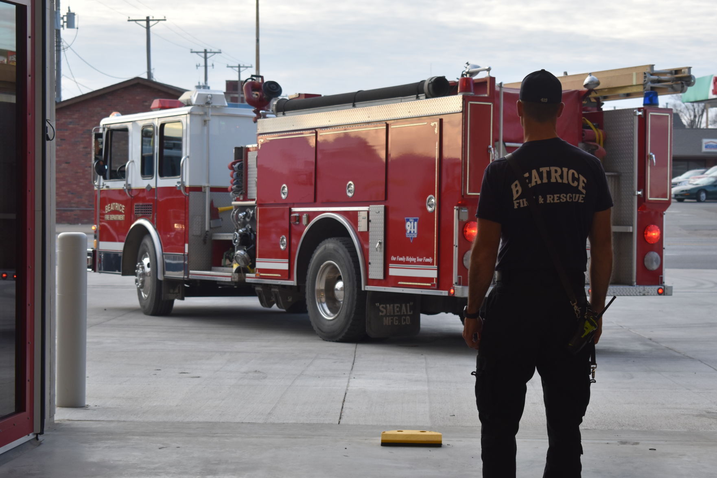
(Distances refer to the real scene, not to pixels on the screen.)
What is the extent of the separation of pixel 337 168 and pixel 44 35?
5.02 metres

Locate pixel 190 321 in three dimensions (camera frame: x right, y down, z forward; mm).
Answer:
(-2190, 1078, 12930)

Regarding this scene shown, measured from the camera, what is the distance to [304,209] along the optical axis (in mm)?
10945

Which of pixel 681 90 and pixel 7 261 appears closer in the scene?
pixel 7 261

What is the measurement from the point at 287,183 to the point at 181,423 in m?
5.22

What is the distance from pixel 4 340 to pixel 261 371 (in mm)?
3376

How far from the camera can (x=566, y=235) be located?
4.06 meters

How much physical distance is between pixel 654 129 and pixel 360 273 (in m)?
3.28

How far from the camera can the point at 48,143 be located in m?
5.86

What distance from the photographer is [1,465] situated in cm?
512

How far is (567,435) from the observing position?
4090mm

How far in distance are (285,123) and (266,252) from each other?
151 cm

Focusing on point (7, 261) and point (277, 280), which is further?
point (277, 280)

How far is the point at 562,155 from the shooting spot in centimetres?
411

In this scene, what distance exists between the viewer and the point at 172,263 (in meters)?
12.9

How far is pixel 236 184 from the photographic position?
40.1ft

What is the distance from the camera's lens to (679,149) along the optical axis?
207 feet

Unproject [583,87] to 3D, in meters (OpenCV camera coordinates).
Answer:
(2.29, -1.55, 10.12)

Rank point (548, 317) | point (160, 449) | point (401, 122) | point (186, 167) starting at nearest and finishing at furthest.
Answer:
point (548, 317), point (160, 449), point (401, 122), point (186, 167)

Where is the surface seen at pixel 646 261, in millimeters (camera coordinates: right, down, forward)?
(2883, 226, 9945)

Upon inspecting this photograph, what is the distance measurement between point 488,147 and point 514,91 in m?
0.78

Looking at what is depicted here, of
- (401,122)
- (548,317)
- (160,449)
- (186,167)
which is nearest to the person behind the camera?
(548,317)

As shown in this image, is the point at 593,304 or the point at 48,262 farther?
the point at 48,262
